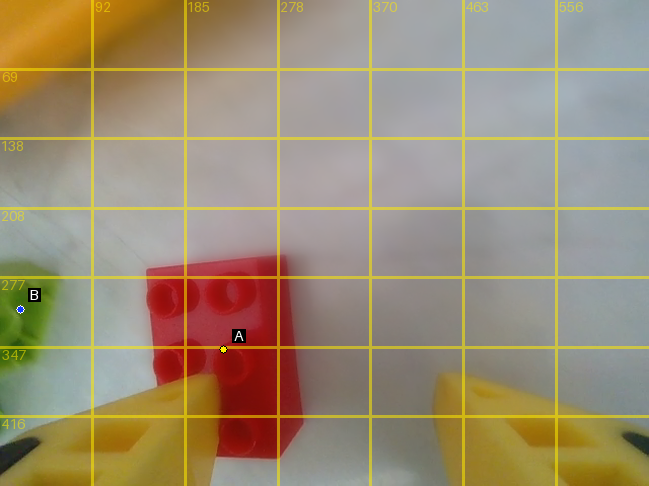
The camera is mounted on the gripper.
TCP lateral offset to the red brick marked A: 23 millimetres to the left
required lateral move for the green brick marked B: left
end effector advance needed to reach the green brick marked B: 33 millimetres
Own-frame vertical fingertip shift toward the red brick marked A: up
